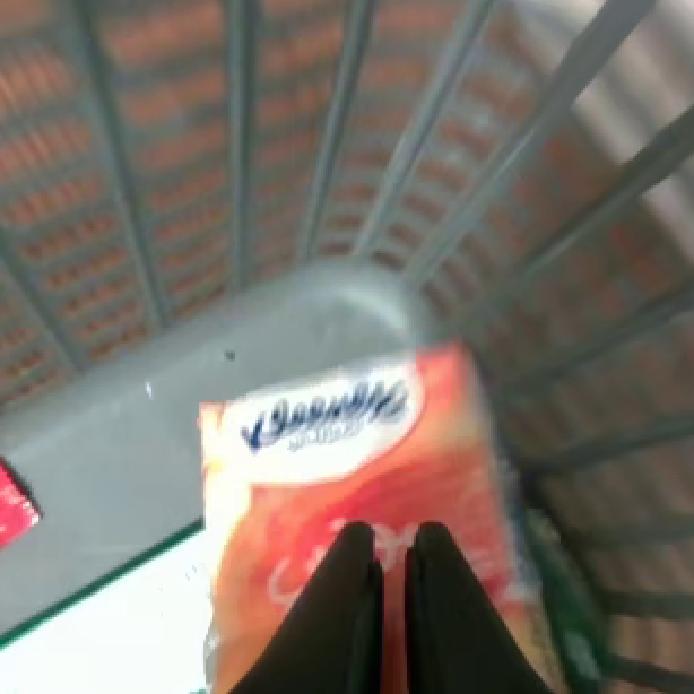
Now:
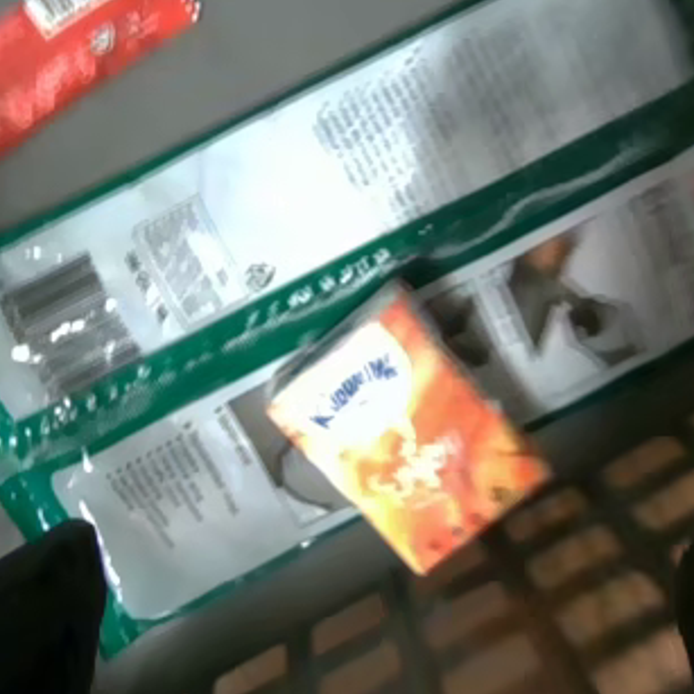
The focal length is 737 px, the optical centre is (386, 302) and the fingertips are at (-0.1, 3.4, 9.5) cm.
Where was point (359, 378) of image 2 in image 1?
out of view
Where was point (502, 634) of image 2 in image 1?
out of view
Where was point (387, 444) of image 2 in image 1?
out of view
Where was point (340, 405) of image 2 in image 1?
out of view
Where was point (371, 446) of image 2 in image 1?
out of view
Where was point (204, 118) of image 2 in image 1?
[39, 602]
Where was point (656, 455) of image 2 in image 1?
out of view
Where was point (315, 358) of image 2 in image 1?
out of view
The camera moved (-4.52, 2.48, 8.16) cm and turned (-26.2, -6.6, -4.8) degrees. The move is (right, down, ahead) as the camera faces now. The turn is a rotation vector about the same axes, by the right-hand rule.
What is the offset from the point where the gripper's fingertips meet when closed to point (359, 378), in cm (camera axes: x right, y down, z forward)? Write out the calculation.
Match in image 1: out of view, so can't triangulate
Estimated depth ≈ 21.3 cm
Right of the camera = (x − centre x) × depth / focal length = (359 − 386) × 21.3 / 737 = -0.8 cm
Down from the camera = (y − centre y) × depth / focal length = (378 − 302) × 21.3 / 737 = 2.2 cm
Offset = (right, down, depth) − fingertips = (-0.8, 2.2, 21.3) − (-0.1, 3.4, 9.5) = (-0.7, -1.2, 11.8) cm
Between the fingers? no
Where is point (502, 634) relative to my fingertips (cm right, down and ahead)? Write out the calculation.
Match in image 1: out of view, so can't triangulate
Estimated depth ≈ 20.2 cm
Right of the camera = (x − centre x) × depth / focal length = (502 − 386) × 20.2 / 737 = 3.2 cm
Down from the camera = (y − centre y) × depth / focal length = (634 − 302) × 20.2 / 737 = 9.1 cm
Offset = (right, down, depth) − fingertips = (3.2, 9.1, 20.2) − (-0.1, 3.4, 9.5) = (3.3, 5.7, 10.7) cm
Between the fingers? no
